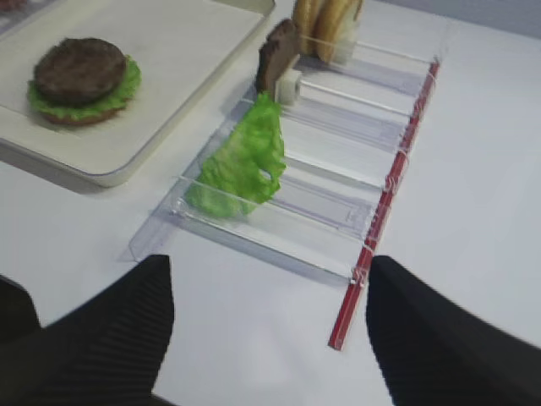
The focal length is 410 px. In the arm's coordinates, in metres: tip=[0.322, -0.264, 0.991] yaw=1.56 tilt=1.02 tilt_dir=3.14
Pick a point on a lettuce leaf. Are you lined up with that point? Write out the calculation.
Lettuce leaf: at (247, 167)
Where the gripper would land if lowered vertically: (272, 400)
Offset right in the image: about -0.021 m
Offset up in the image: about 0.162 m
Image right, in the arm's axes = (cos(yaw), sin(yaw)) = (cos(1.56), sin(1.56)) = (0.011, 1.000)
Image up, in the arm's axes = (-sin(yaw), cos(yaw)) = (-1.000, 0.011)
Move = offset right * image right + offset up * image up = -0.021 * (0.011, 1.000) + 0.162 * (-1.000, 0.011) = (-0.162, -0.019) m
Goal = tip + move = (0.322, -0.264) + (-0.162, -0.019) = (0.160, -0.283) m
Length of the move = sqrt((-0.162)^2 + (-0.019)^2) = 0.163 m
Lined up (within 0.02 m)? 0.163 >= 0.02, so no
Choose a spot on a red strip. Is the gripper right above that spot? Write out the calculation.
Red strip: at (353, 292)
Where the gripper would land if lowered vertically: (272, 400)
Offset right in the image: about 0.064 m
Offset up in the image: about 0.079 m
Image right, in the arm's axes = (cos(yaw), sin(yaw)) = (cos(1.56), sin(1.56)) = (0.011, 1.000)
Image up, in the arm's axes = (-sin(yaw), cos(yaw)) = (-1.000, 0.011)
Move = offset right * image right + offset up * image up = 0.064 * (0.011, 1.000) + 0.079 * (-1.000, 0.011) = (-0.078, 0.065) m
Goal = tip + move = (0.322, -0.264) + (-0.078, 0.065) = (0.244, -0.199) m
Length of the move = sqrt((-0.078)^2 + 0.065^2) = 0.102 m
Lined up (within 0.02 m)? 0.102 >= 0.02, so no
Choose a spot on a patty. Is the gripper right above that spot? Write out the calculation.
Patty: at (79, 71)
Where the gripper would land if lowered vertically: (272, 400)
Offset right in the image: about -0.196 m
Offset up in the image: about 0.296 m
Image right, in the arm's axes = (cos(yaw), sin(yaw)) = (cos(1.56), sin(1.56)) = (0.011, 1.000)
Image up, in the arm's axes = (-sin(yaw), cos(yaw)) = (-1.000, 0.011)
Move = offset right * image right + offset up * image up = -0.196 * (0.011, 1.000) + 0.296 * (-1.000, 0.011) = (-0.298, -0.193) m
Goal = tip + move = (0.322, -0.264) + (-0.298, -0.193) = (0.024, -0.457) m
Length of the move = sqrt((-0.298)^2 + (-0.193)^2) = 0.355 m
Lined up (within 0.02 m)? 0.355 >= 0.02, so no
